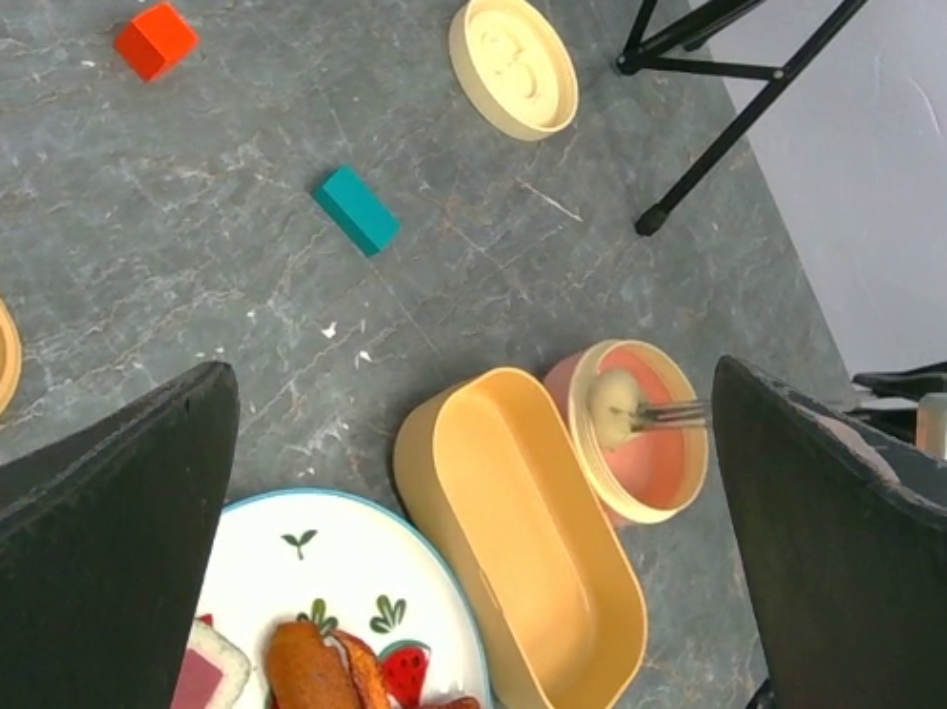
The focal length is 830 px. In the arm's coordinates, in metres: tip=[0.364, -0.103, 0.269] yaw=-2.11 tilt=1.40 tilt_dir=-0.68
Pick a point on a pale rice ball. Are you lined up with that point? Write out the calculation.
Pale rice ball: pixel (610, 397)
Where the gripper would land if it went straight down: (71, 548)
Error right in the image ≈ 0.294 m
Error up in the image ≈ 0.116 m
Image right, in the arm's axes = (cos(yaw), sin(yaw)) = (cos(-2.11), sin(-2.11)) = (-0.513, -0.858)
Image up, in the arm's axes = (-sin(yaw), cos(yaw)) = (0.858, -0.513)
Move = error right · image right + error up · image up = 0.294 · (-0.513, -0.858) + 0.116 · (0.858, -0.513) = (-0.051, -0.312) m
Goal = tip + move = (0.364, -0.103) + (-0.051, -0.312) = (0.313, -0.415) m
Distance to move = √((-0.051)² + (-0.312)²) = 0.316 m
Lined up (within 0.02 m)? 0.316 ≥ 0.02, so no
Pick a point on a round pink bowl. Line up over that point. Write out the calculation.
Round pink bowl: pixel (660, 477)
Where the gripper would land if it went straight down: (71, 548)
Error right in the image ≈ 0.346 m
Error up in the image ≈ 0.073 m
Image right, in the arm's axes = (cos(yaw), sin(yaw)) = (cos(-2.11), sin(-2.11)) = (-0.513, -0.858)
Image up, in the arm's axes = (-sin(yaw), cos(yaw)) = (0.858, -0.513)
Move = error right · image right + error up · image up = 0.346 · (-0.513, -0.858) + 0.073 · (0.858, -0.513) = (-0.115, -0.334) m
Goal = tip + move = (0.364, -0.103) + (-0.115, -0.334) = (0.249, -0.437) m
Distance to move = √((-0.115)² + (-0.334)²) = 0.353 m
Already lined up (within 0.02 m)? 0.353 ≥ 0.02, so no
